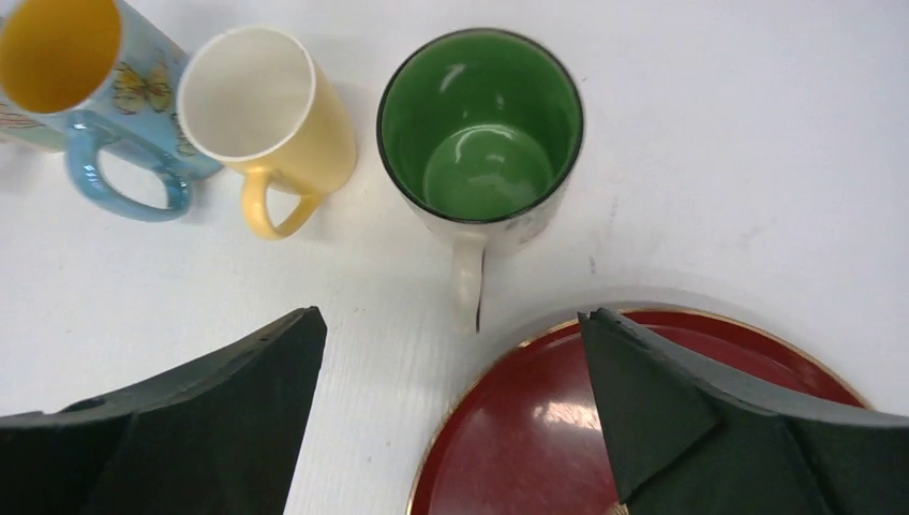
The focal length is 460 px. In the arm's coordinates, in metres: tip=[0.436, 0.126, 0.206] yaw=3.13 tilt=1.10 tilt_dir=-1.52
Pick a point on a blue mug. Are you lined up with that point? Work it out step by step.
Blue mug: at (92, 64)
Where the gripper would land if it went straight down: (479, 336)
Error right in the image: about -0.231 m
Error up in the image: about 0.163 m
Image right, in the arm's axes = (cos(yaw), sin(yaw)) = (cos(3.13), sin(3.13)) = (-1.000, 0.012)
Image up, in the arm's axes = (-sin(yaw), cos(yaw)) = (-0.012, -1.000)
Move = error right * image right + error up * image up = -0.231 * (-1.000, 0.012) + 0.163 * (-0.012, -1.000) = (0.229, -0.166) m
Target = tip + move = (0.436, 0.126) + (0.229, -0.166) = (0.665, -0.040) m
Distance to move = sqrt(0.229^2 + (-0.166)^2) = 0.283 m
Lined up (within 0.02 m)? 0.283 >= 0.02, so no
